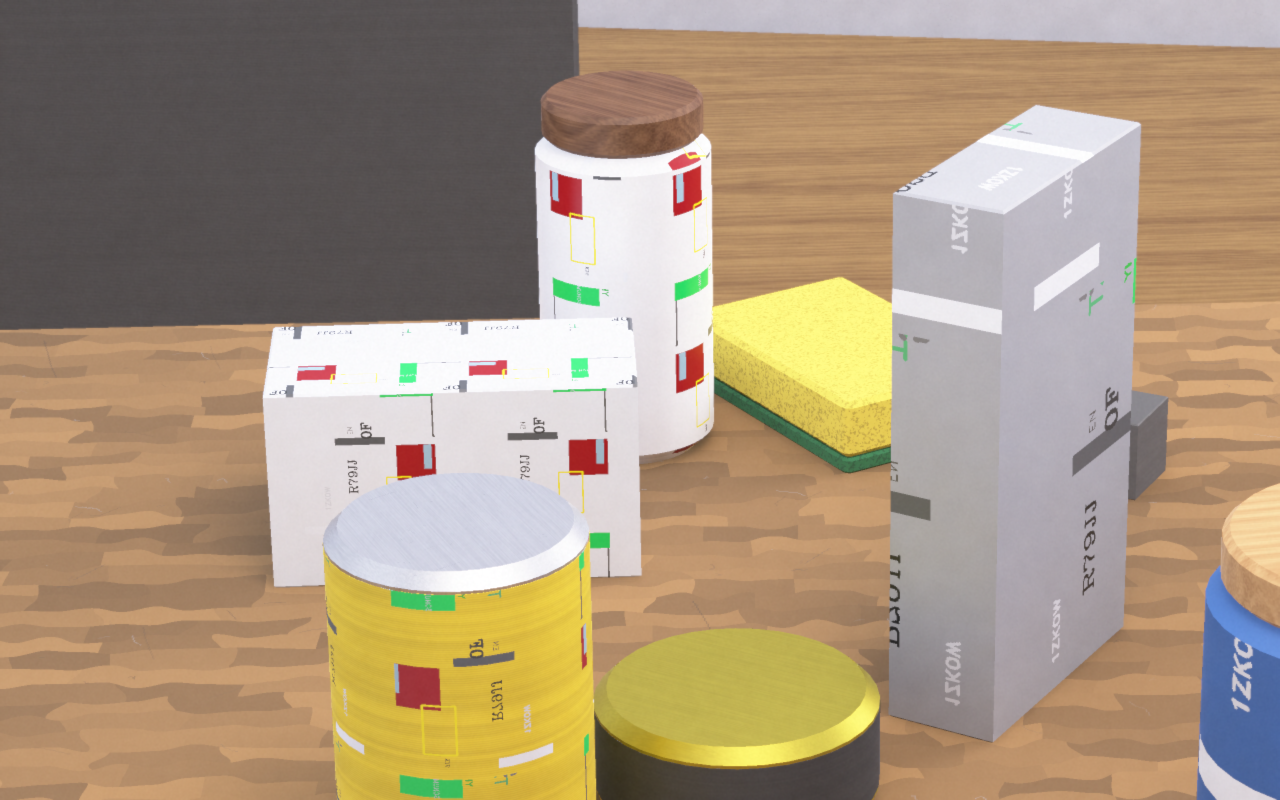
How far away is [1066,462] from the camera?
1.162 m

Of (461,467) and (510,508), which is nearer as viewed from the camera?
(510,508)

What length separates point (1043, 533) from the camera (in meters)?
1.157

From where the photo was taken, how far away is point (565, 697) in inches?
41.18

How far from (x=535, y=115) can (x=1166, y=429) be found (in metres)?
1.342

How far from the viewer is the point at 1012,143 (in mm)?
1144

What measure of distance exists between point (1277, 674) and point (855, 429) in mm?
381

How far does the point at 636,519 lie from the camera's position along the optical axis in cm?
126.1

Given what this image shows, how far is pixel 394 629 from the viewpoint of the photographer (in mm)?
1025

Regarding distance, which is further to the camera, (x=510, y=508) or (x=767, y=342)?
(x=767, y=342)

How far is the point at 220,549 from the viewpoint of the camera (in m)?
1.296

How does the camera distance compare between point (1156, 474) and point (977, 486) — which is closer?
point (977, 486)

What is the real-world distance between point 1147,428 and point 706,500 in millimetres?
156

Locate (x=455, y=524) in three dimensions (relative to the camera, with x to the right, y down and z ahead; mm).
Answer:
(-51, 34, 1047)

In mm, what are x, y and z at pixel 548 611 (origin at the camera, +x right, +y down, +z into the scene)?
(-25, 58, 1031)

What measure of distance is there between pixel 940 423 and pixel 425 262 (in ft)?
5.162

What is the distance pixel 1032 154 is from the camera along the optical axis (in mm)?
1135
